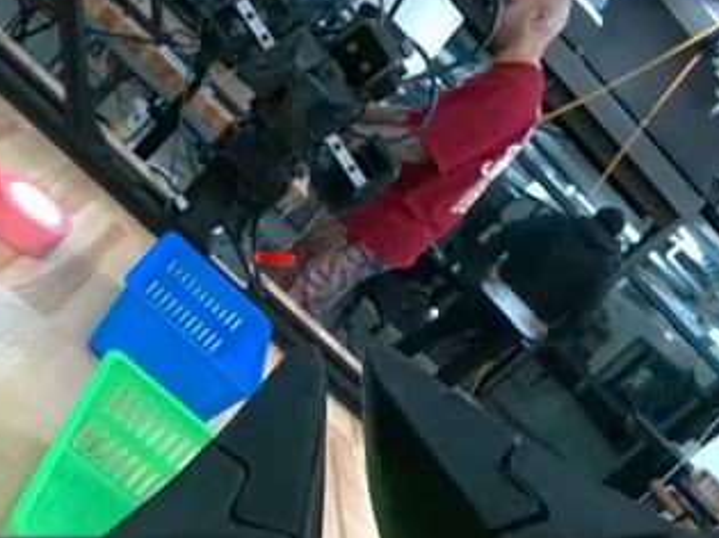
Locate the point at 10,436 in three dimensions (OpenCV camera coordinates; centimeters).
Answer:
(-17.1, 8.2, 34.9)

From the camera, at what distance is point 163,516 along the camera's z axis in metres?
0.06

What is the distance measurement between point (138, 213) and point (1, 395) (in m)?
0.38

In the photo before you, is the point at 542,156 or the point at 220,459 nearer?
the point at 220,459

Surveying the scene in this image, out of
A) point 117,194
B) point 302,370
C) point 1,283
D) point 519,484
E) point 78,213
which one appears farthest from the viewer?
point 117,194

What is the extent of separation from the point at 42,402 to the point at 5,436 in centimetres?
4.3

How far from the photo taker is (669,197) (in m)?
4.00

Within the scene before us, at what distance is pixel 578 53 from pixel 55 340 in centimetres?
390.1

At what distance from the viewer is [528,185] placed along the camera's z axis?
13.210 feet

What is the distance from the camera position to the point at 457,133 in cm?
159.9

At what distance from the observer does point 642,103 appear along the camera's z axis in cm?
396.0

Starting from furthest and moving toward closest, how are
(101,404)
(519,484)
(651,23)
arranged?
1. (651,23)
2. (101,404)
3. (519,484)

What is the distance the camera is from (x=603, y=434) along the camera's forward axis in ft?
13.29

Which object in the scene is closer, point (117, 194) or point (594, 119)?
point (117, 194)

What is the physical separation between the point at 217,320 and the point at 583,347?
3.69m

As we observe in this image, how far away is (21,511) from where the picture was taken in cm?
26.2

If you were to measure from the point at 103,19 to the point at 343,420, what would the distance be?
1.35 metres

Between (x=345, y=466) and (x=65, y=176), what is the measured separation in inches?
14.35

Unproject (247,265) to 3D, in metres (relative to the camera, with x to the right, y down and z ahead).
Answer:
(-0.119, -0.004, 0.772)

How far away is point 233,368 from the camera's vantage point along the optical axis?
0.54 metres

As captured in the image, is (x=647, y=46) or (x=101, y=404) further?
(x=647, y=46)

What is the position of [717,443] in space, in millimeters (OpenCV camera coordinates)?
(1797, 882, 3940)

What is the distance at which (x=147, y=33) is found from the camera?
1.70 meters
